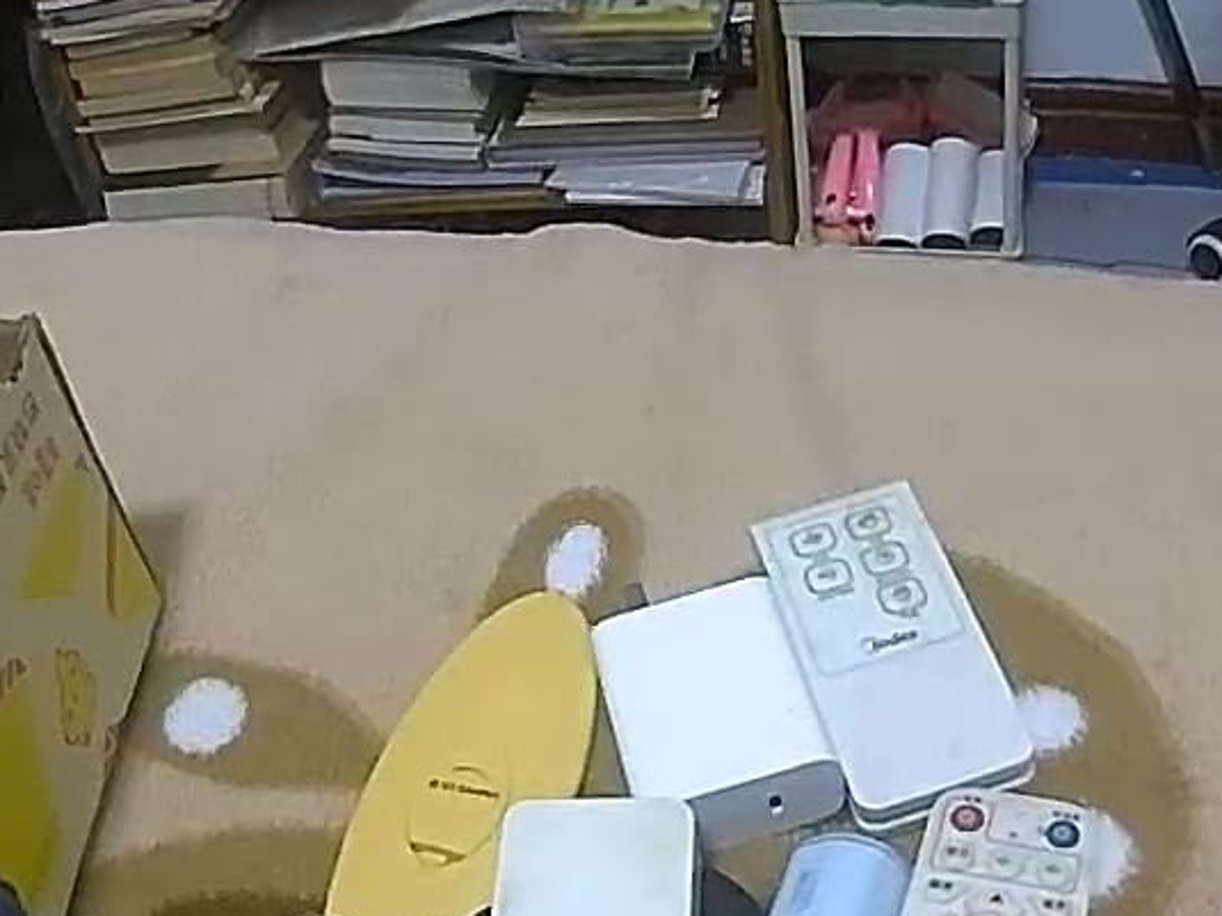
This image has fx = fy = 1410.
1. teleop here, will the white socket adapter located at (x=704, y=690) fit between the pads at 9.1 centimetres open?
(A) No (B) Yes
B
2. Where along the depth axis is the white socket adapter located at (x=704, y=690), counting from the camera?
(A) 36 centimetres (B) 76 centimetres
A
